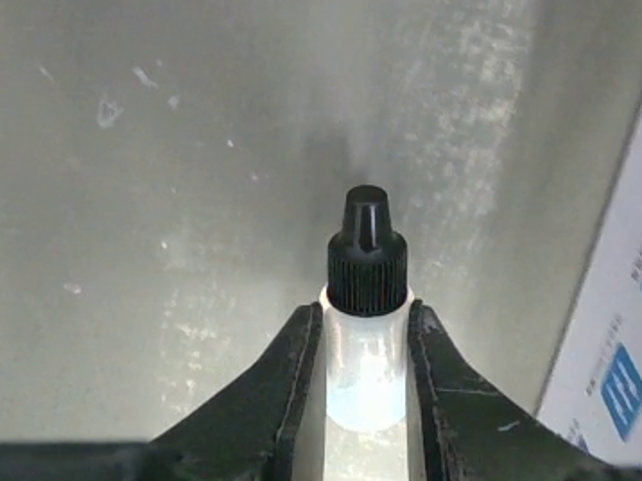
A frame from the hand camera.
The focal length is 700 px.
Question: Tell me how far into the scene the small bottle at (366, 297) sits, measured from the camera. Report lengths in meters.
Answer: 0.135m

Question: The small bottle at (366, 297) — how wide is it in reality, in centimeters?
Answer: 1.7cm

